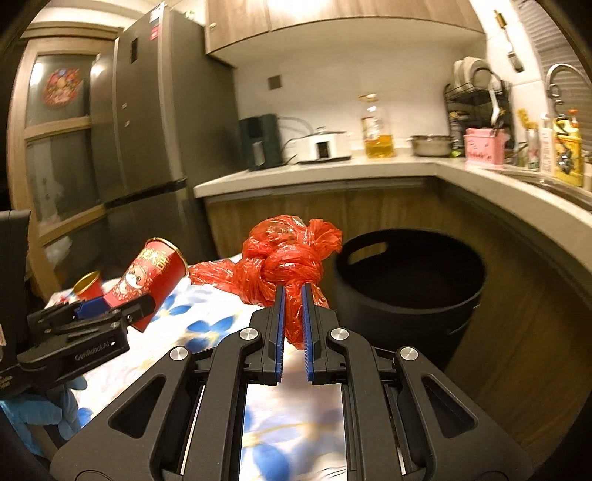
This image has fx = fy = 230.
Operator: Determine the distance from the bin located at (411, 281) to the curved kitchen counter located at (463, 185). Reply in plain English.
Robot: Between the bin located at (411, 281) and the curved kitchen counter located at (463, 185), the distance is 32.0 centimetres.
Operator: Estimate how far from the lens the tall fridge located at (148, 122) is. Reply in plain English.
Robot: The picture puts the tall fridge located at (148, 122) at a depth of 72.1 centimetres.
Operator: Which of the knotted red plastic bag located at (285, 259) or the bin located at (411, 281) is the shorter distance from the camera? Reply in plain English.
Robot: Comparing the knotted red plastic bag located at (285, 259) with the bin located at (411, 281), the nearer to the camera is the knotted red plastic bag.
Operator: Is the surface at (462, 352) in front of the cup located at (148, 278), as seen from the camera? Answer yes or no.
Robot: no
